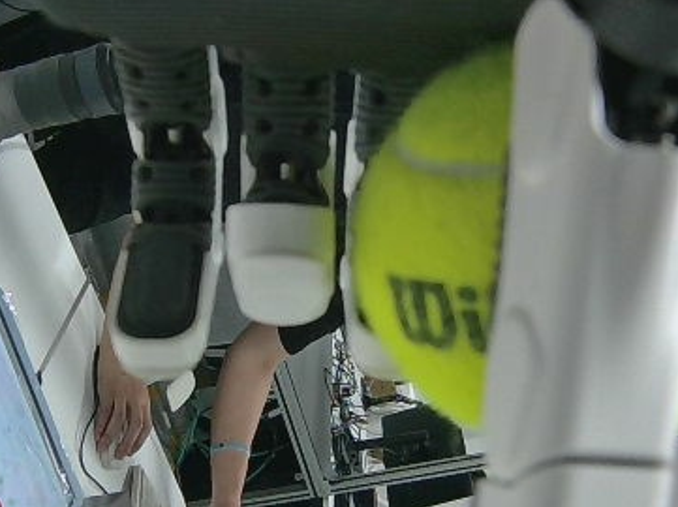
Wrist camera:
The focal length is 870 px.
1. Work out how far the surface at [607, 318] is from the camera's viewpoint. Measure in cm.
8.2 cm
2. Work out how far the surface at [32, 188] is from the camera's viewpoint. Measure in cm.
121.0 cm
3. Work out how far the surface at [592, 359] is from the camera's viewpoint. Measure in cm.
8.3 cm
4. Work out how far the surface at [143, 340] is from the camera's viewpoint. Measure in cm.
18.6 cm
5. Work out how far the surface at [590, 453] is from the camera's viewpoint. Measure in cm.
8.4 cm
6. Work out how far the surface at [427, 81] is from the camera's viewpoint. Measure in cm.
11.6 cm
